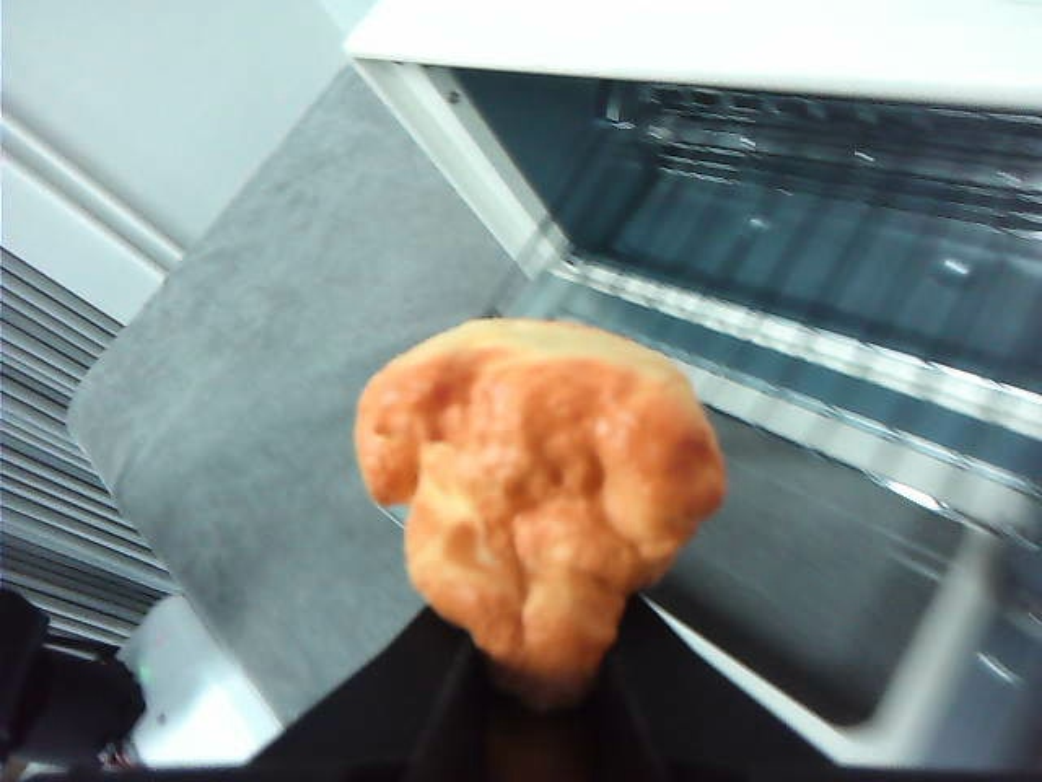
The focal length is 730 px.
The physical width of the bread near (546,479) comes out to 4 centimeters.
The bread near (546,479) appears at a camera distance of 8 centimeters.
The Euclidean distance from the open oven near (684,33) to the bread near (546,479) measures 17 centimeters.
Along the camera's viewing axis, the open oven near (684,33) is 21 centimeters out.
